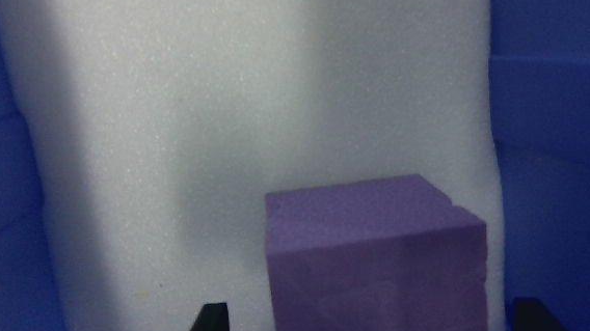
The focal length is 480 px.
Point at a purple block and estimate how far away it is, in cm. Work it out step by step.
Pixel: (376, 263)
Opposite edges: (271, 285), (483, 282)
Apparent size = sqrt((483 - 271)^2 + (285 - 282)^2) = 212 px
Physical size ≈ 5.7 cm
Depth = focal length * physical size / apparent size = 480 * 5.7 / 212 = 12.9 cm
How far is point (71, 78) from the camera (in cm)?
16.4
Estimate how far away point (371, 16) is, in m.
0.174
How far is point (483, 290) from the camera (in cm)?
13.0
